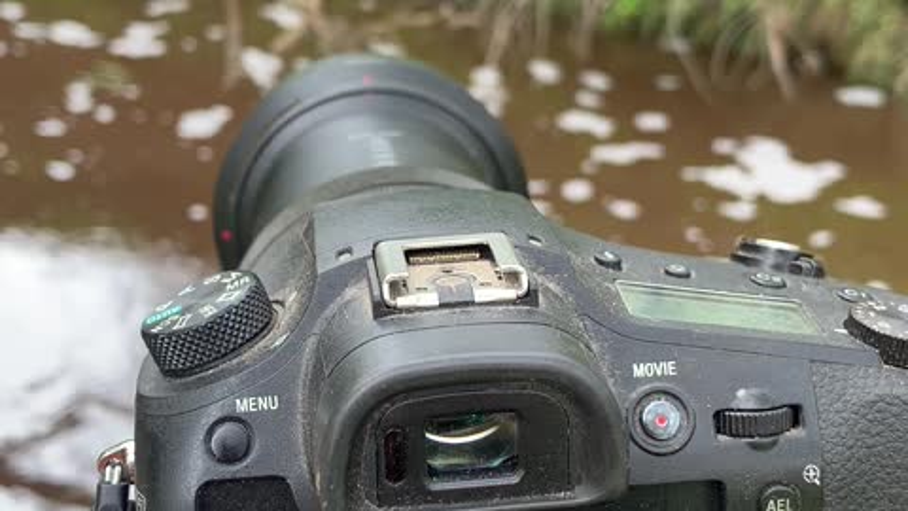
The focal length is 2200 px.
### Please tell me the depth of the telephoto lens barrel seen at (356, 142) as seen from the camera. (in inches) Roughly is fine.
Roughly 24 in from the viewpoint.

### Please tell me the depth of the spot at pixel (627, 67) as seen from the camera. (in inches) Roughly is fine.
Roughly 32 in from the viewpoint.

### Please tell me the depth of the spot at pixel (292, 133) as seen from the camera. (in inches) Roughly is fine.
Roughly 25 in from the viewpoint.

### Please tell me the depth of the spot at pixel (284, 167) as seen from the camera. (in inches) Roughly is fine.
Roughly 24 in from the viewpoint.

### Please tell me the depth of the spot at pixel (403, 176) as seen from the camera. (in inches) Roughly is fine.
Roughly 22 in from the viewpoint.

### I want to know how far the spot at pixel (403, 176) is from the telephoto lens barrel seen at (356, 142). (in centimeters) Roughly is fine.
~4 cm

